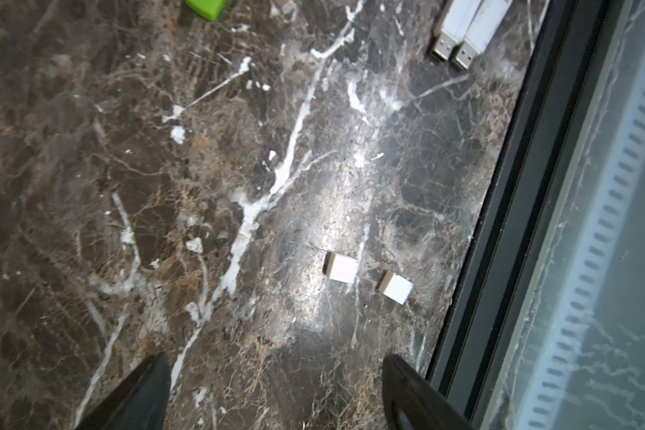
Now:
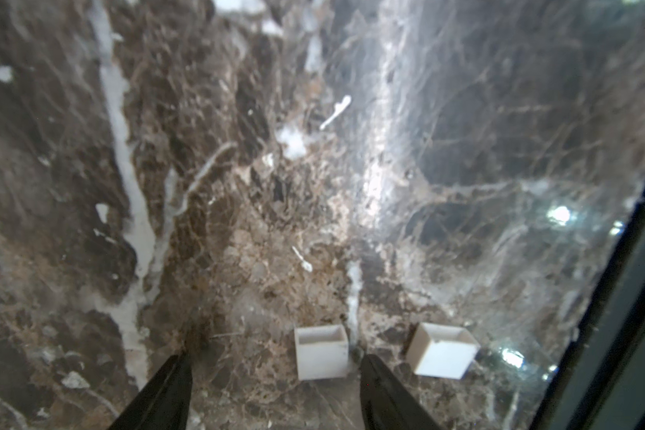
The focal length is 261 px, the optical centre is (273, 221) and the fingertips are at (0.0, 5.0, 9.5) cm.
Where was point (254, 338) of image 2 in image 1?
[309, 251]
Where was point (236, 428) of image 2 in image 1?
[273, 317]
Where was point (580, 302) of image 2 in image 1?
[453, 283]
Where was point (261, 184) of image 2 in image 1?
[342, 172]
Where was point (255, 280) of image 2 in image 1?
[323, 216]
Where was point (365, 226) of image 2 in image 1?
[376, 208]
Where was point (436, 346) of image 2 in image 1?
[395, 277]
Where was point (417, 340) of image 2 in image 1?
[386, 277]
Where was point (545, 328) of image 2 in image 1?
[439, 294]
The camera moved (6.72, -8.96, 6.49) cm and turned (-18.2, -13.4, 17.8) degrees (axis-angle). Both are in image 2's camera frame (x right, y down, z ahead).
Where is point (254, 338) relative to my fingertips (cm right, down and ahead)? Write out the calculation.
Match in image 1: (309, 251)
Lens distortion: small
Corrected for the turn = (309, 251) rotated by (18.2, 13.4, -17.8) degrees = (370, 144)
Shift in y = 144 - 338 = -194 px
Pixels from centre = 144 - 221 = -77 px
Depth = (focal length * move down - pixels from centre * move ahead) / shift = (261 * (-8.96) - (-77) * 6.49) / (-194) = (-2338.56 - (-499.73)) / (-194) = -1838.83 / (-194) = 9.5 cm
Right of the camera ≈ -0.7 cm
Down from the camera ≈ 4.0 cm
From the fingertips = (right, down, depth) - fingertips = (-0.7, 4.0, 9.5) - (0.0, 5.0, 9.5) = (-0.7, -1.0, 0.0) cm
Between the fingers? yes
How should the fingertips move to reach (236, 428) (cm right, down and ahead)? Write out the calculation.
Match in image 1: (273, 317)
Lens distortion: small
Corrected for the turn = (273, 317) rotated by (18.2, 13.4, -17.8) degrees = (349, 219)
Shift in y = 219 - 428 = -209 px
Pixels from centre = 219 - 221 = -2 px
Depth = (focal length * move down - pixels from centre * move ahead) / shift = (261 * (-8.96) - (-2) * 6.49) / (-209) = (-2338.56 - (-12.98)) / (-209) = -2325.58 / (-209) = 11.1 cm
Right of the camera ≈ -1.6 cm
Down from the camera ≈ 8.3 cm
From the fingertips = (right, down, depth) - fingertips = (-1.6, 8.3, 11.1) - (0.0, 5.0, 9.5) = (-1.6, 3.3, 1.6) cm
Between the fingers? no
